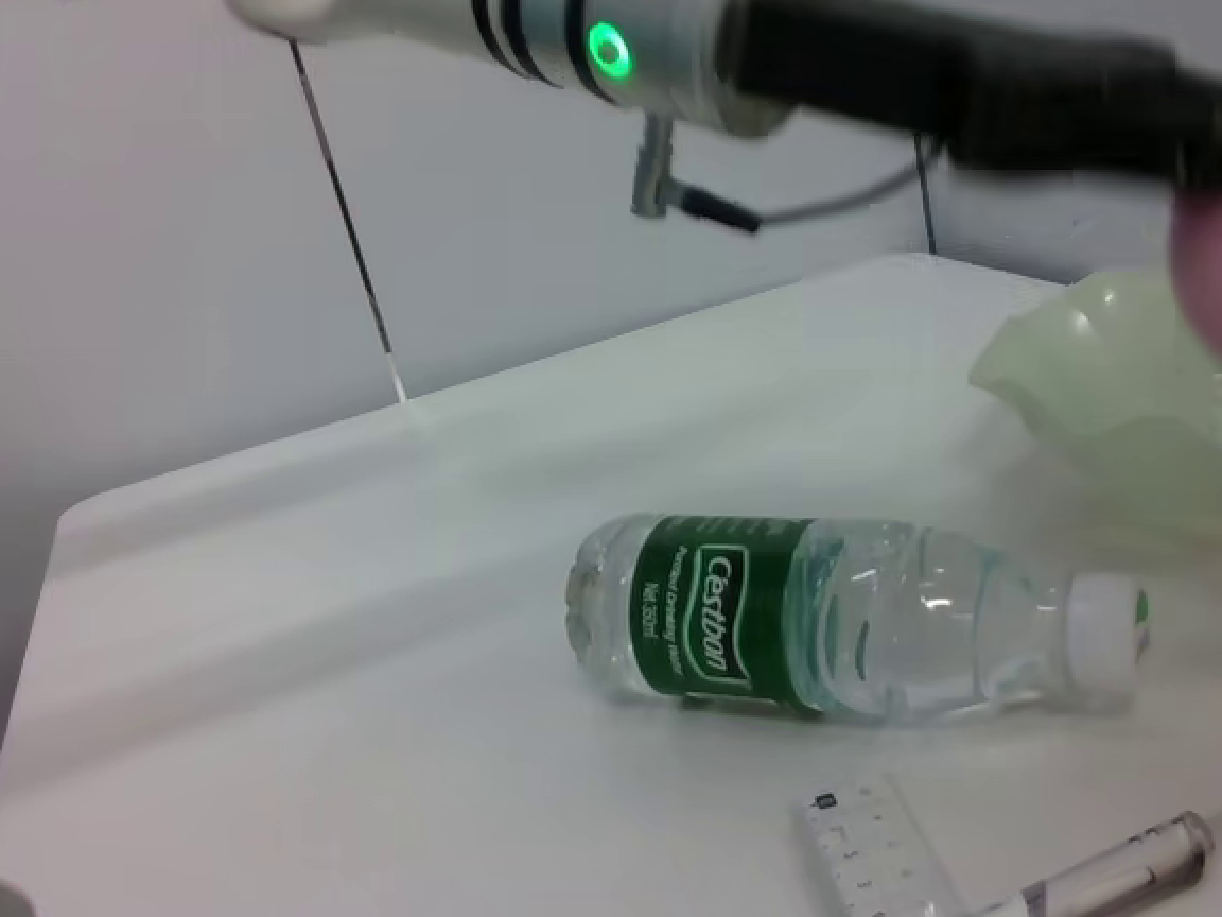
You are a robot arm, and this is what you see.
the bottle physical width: 60 mm.
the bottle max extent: 180 mm.
